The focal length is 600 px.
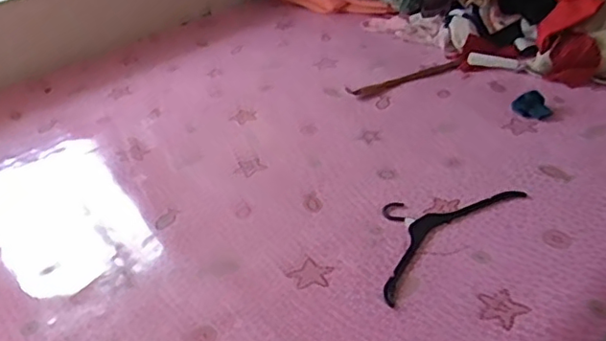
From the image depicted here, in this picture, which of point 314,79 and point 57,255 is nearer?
point 57,255

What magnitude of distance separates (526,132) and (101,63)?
55.30 inches

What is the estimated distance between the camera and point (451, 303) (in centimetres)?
97.6

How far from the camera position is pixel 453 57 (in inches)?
68.55

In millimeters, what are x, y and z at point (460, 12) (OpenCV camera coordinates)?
(473, -473, 1800)

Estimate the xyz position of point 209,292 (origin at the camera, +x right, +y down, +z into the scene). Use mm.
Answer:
(-164, 214, 1050)

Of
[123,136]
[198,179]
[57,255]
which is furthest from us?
[123,136]

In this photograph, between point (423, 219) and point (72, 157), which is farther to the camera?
point (72, 157)

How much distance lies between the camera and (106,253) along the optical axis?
117.9cm

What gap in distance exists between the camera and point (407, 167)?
1322 mm

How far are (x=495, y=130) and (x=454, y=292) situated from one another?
1.745 ft

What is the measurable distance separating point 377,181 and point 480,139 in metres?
0.264

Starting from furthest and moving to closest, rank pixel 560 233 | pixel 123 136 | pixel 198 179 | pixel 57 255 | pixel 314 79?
pixel 314 79, pixel 123 136, pixel 198 179, pixel 57 255, pixel 560 233

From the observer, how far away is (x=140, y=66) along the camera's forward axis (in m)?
2.072

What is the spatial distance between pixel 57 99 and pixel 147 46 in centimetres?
44.5

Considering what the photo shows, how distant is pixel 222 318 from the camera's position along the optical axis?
0.994m

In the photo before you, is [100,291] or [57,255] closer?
[100,291]

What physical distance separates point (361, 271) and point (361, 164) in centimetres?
35.7

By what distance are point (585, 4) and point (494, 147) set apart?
0.506 meters

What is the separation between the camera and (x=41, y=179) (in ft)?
4.803

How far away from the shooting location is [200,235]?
47.37 inches

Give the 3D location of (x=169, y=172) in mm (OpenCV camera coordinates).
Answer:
(-324, 6, 1452)

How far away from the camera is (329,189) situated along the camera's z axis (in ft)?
4.179
